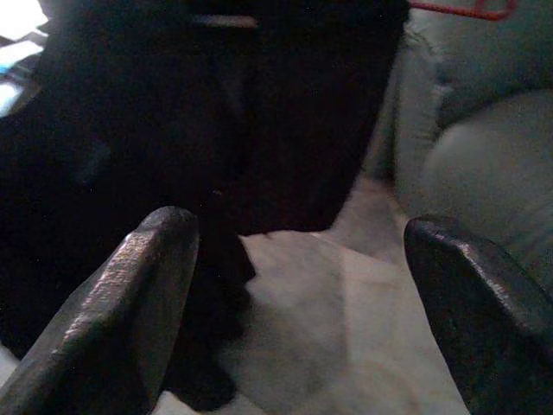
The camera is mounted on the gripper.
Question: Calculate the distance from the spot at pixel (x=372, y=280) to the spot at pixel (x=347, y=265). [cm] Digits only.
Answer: 7.3

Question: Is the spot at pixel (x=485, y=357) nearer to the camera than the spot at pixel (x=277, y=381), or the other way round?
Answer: spot at pixel (x=485, y=357)

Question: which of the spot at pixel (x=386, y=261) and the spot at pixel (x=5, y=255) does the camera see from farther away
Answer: spot at pixel (x=386, y=261)

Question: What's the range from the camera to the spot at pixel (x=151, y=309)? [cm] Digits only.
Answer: 6.7

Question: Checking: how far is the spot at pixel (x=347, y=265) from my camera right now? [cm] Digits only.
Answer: 91.5

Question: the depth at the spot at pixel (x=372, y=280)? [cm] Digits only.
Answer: 88.2

